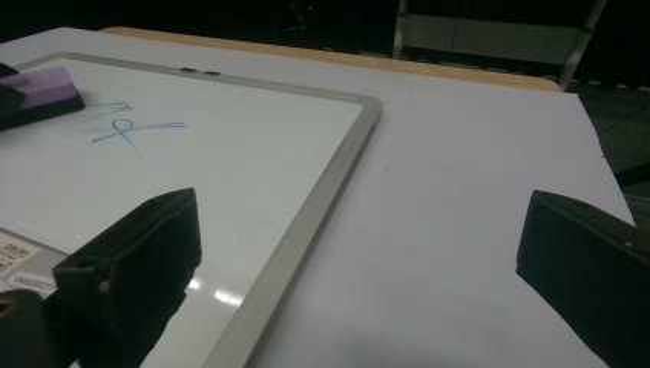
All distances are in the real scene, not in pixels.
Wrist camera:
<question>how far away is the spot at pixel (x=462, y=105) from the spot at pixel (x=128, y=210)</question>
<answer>About 311 millimeters.</answer>
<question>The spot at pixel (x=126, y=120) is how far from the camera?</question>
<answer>Looks like 308 millimeters.</answer>
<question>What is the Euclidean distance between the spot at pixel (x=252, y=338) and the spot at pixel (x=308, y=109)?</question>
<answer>About 220 millimeters, straight-line.</answer>
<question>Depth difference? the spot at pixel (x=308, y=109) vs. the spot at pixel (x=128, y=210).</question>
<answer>I'd say 103 millimeters.</answer>
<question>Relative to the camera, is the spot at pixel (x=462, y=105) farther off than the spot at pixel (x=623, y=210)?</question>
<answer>Yes.</answer>
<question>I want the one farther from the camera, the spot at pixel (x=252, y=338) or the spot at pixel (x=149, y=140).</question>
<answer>The spot at pixel (x=149, y=140) is further away.</answer>
